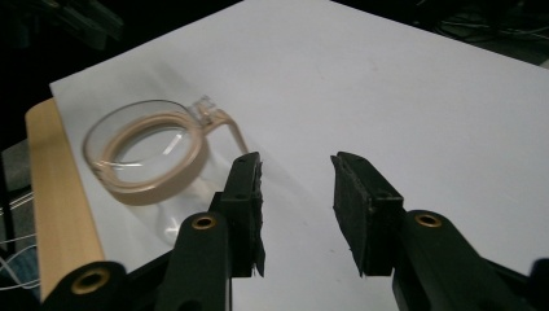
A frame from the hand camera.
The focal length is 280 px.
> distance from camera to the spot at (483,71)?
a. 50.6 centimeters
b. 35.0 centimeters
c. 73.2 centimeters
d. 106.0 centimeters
b
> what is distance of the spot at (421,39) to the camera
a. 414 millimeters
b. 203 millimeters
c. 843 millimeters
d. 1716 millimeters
a
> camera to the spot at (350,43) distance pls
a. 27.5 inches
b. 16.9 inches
b
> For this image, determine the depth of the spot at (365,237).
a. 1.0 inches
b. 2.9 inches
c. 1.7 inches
b
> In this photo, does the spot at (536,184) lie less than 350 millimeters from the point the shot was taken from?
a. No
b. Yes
b
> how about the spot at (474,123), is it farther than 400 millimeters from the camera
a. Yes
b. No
b
